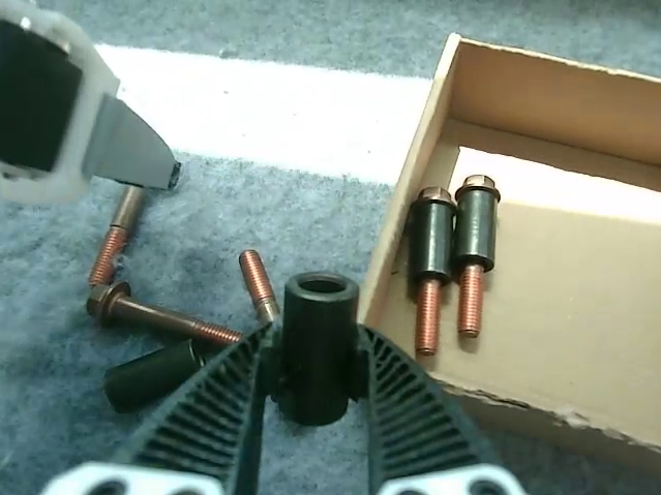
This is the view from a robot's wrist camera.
range delta the spot at <222, 40> minus the brown cardboard box seen at <401, 198>: 122 millimeters.
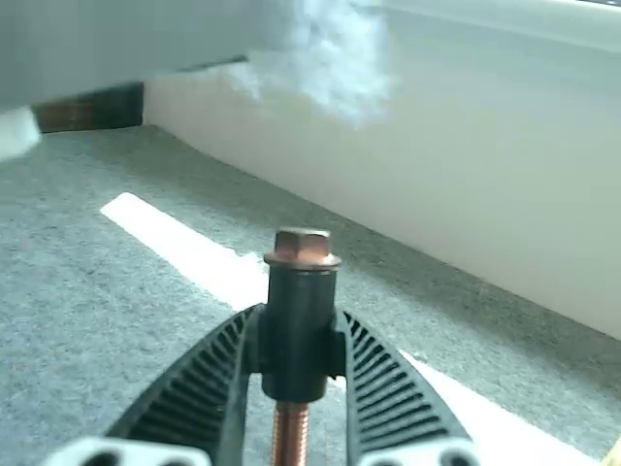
range delta the spot at <487, 330> minus the black sleeve seen at <296, 324>: 281 millimeters.
